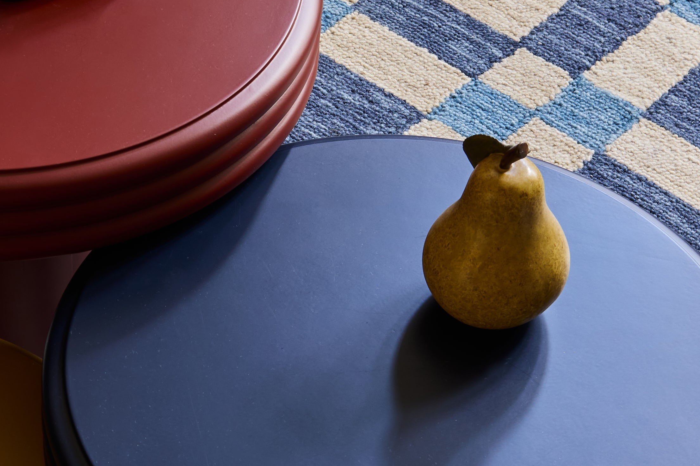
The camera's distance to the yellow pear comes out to 4 feet.
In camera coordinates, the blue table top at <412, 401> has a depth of 4 feet.
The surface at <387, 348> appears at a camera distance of 4 feet.
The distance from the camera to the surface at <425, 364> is 4 feet.
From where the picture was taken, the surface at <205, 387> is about 4 feet away.
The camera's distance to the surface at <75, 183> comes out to 4 feet.
